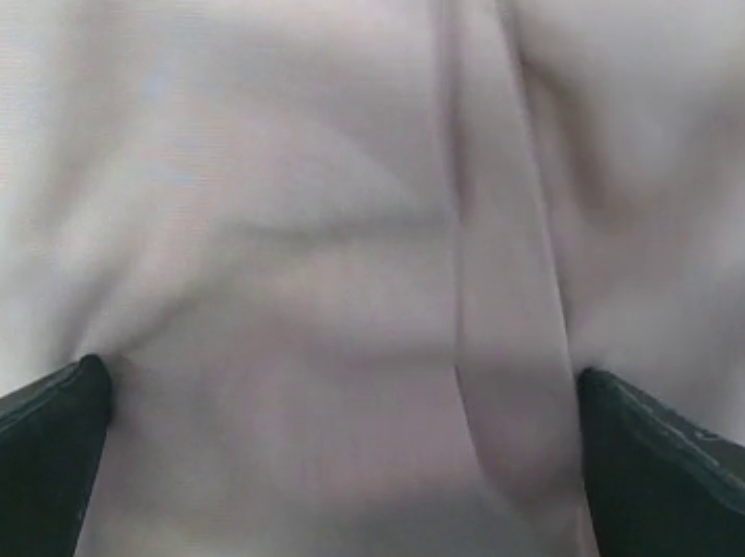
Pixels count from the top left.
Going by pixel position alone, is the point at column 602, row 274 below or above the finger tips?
The point at column 602, row 274 appears above the finger tips in the picture.
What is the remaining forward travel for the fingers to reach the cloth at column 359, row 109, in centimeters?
3.3 cm along the approach axis.
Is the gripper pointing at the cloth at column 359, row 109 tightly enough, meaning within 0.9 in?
Nope
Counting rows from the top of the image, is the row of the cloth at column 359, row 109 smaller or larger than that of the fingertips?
The row number is smaller for the cloth at column 359, row 109.
